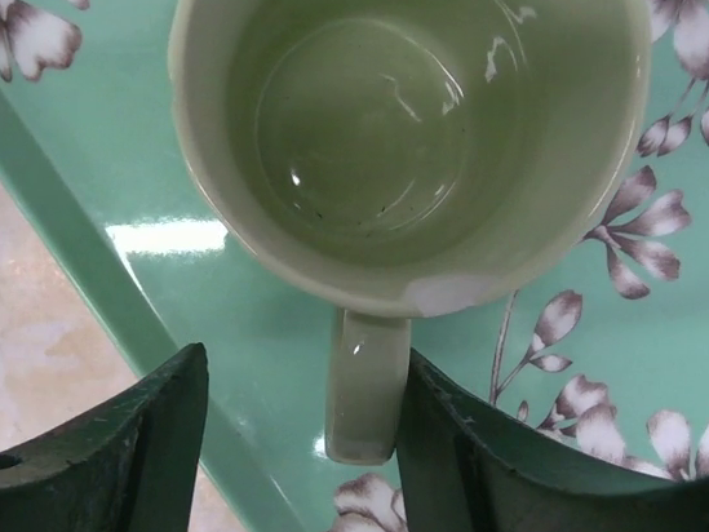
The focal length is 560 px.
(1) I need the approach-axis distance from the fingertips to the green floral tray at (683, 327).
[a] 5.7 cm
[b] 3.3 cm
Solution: b
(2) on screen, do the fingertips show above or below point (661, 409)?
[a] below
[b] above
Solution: b
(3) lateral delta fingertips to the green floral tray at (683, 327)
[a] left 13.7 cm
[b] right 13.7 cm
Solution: b
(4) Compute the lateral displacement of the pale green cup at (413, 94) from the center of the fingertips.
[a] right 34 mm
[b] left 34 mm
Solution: a
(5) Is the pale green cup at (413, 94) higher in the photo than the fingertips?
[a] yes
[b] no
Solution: a
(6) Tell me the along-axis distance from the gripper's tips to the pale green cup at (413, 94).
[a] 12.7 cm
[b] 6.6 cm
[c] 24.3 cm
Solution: b
